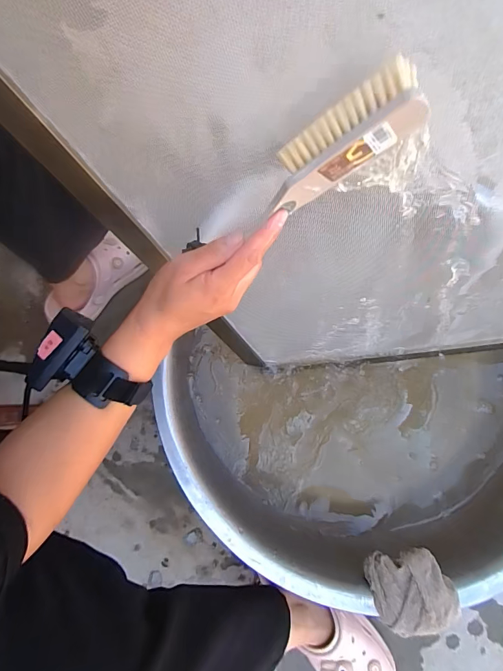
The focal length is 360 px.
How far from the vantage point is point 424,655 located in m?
0.63

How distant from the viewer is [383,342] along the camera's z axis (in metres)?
0.58

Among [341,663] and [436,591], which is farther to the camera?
[341,663]

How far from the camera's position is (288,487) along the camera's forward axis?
0.61 meters

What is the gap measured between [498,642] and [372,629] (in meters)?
0.24

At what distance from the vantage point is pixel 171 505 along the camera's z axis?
664mm

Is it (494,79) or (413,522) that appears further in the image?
(494,79)

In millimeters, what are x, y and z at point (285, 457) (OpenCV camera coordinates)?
(57, 204, 609)

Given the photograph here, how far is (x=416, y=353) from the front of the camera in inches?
23.59

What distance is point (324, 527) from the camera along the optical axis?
0.60 metres

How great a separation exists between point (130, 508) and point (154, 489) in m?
0.06

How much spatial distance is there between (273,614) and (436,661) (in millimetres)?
389

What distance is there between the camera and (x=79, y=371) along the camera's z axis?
1.020 ft

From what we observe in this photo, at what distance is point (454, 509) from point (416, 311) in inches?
13.91

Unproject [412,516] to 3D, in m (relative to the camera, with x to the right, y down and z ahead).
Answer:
(0.270, 0.302, 0.610)

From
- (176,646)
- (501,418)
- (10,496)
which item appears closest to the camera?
(10,496)

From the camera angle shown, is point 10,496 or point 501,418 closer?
point 10,496

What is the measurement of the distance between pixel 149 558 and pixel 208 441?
0.25 meters

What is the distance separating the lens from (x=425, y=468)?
0.62 metres

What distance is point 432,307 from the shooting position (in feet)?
1.59

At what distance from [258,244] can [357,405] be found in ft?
1.45

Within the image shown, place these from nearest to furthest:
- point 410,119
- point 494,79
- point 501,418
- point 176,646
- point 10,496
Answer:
point 410,119
point 10,496
point 176,646
point 501,418
point 494,79

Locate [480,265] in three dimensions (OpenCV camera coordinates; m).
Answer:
(0.253, -0.077, 0.402)
